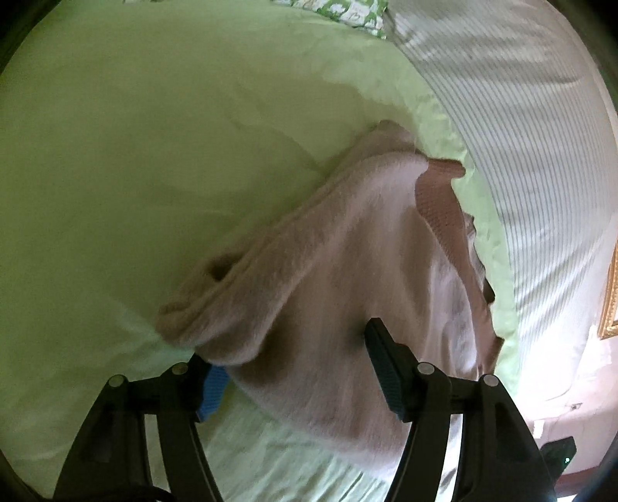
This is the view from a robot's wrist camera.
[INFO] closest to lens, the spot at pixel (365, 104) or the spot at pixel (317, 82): the spot at pixel (317, 82)
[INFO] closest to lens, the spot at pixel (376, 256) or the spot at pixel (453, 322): the spot at pixel (376, 256)
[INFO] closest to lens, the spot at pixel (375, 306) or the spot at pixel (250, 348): the spot at pixel (250, 348)
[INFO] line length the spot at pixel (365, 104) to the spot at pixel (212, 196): 17 cm
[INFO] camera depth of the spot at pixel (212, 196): 11 cm
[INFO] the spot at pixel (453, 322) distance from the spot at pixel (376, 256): 13 cm
